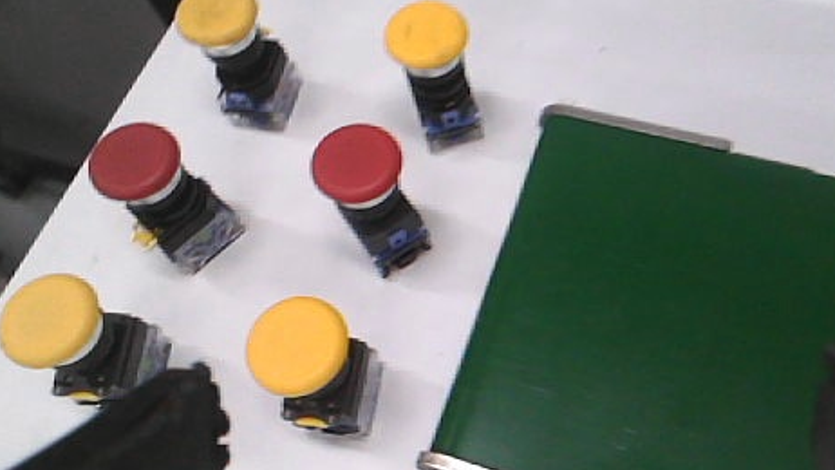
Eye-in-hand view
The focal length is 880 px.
**Is the yellow-capped button at (429, 29)'s pixel column index in the image higher than the yellow button at (51, 319)'s?**
yes

**If the aim is to nudge the red-capped button at (136, 158) so it ends up further from the yellow-capped button at (429, 29), should the gripper contact the red-capped button at (136, 158) on its right or left side from the camera's perspective?**
right

**Would the NumPy slice img[:, :img.shape[1] // 2] include the yellow button at (51, 319)?**
yes

**If the image were mirrored left to right before planning, on which side, left or right, would the red-capped button at (136, 158) appear?**
right

